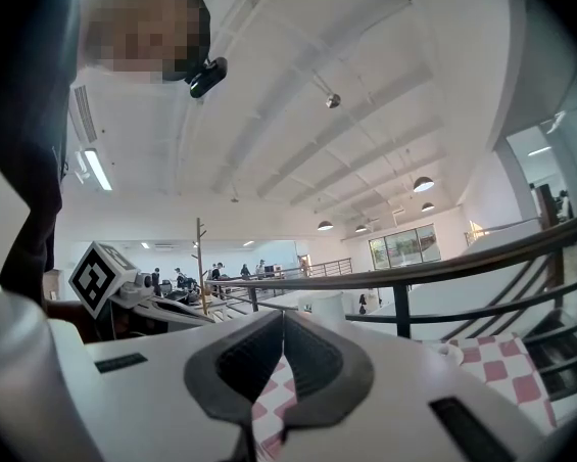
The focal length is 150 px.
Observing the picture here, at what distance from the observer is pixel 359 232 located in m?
6.107

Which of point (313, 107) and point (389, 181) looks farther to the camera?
point (389, 181)

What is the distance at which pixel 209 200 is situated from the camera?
14.067 feet

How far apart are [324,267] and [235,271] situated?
3.315 meters

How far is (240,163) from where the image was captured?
130.14 inches

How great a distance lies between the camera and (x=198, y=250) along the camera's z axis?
1360 millimetres

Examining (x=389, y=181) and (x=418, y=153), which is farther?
(x=389, y=181)

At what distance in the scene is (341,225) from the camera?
250.20 inches

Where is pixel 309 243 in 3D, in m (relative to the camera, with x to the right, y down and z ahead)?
(0.799, 0.472, 5.687)

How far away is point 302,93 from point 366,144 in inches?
92.49

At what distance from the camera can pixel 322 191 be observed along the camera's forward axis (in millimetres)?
5349

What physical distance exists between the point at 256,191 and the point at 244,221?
113.5cm

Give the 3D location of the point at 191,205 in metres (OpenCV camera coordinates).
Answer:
(-2.761, -0.734, 3.958)

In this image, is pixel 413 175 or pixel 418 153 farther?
pixel 413 175

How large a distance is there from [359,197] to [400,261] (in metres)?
2.961

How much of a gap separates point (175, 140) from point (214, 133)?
0.757m

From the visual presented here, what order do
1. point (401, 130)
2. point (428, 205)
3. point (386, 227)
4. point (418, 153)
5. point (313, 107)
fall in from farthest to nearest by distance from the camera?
point (386, 227) → point (428, 205) → point (418, 153) → point (401, 130) → point (313, 107)

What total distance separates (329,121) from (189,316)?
3713 millimetres

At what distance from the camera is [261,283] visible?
140.4 cm

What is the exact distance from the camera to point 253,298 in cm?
155.7

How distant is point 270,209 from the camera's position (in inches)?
215.20

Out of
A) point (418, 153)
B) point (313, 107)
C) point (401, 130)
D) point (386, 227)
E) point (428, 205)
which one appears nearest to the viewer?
point (313, 107)

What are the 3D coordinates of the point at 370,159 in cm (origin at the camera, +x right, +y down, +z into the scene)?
(227.1, -199.1, 383.5)
